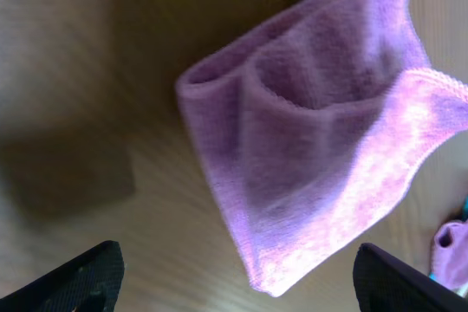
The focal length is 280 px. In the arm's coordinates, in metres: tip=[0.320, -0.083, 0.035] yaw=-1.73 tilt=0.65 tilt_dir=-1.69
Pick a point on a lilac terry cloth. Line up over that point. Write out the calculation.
Lilac terry cloth: pixel (328, 77)
Where the gripper would land: (170, 194)
Error right in the image ≈ 0.064 m
Error up in the image ≈ 0.052 m
Image right, in the arm's axes = (cos(yaw), sin(yaw)) = (cos(-1.73), sin(-1.73)) = (-0.159, -0.987)
Image up, in the arm's axes = (-sin(yaw), cos(yaw)) = (0.987, -0.159)
Move = error right × image right + error up × image up = 0.064 × (-0.159, -0.987) + 0.052 × (0.987, -0.159) = (0.041, -0.071) m
New position = tip + move = (0.320, -0.083) + (0.041, -0.071) = (0.361, -0.154) m
Distance to move = √(0.041² + (-0.071)²) = 0.082 m
Lined up before the move (within 0.02 m)? 0.082 ≥ 0.02, so no
